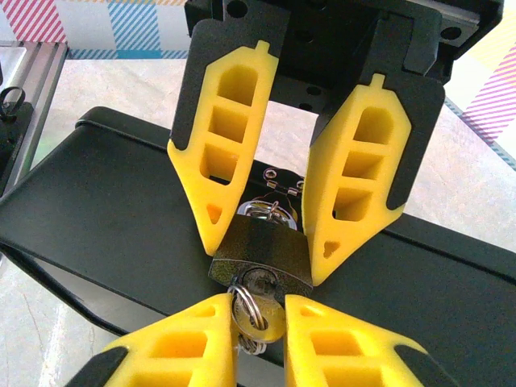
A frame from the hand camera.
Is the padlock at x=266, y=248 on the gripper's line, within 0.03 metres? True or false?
True
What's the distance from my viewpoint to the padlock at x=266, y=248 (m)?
0.101 metres or so.
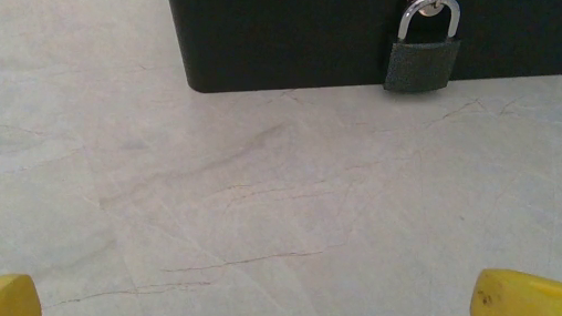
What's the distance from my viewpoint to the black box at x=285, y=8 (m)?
0.197 metres or so.
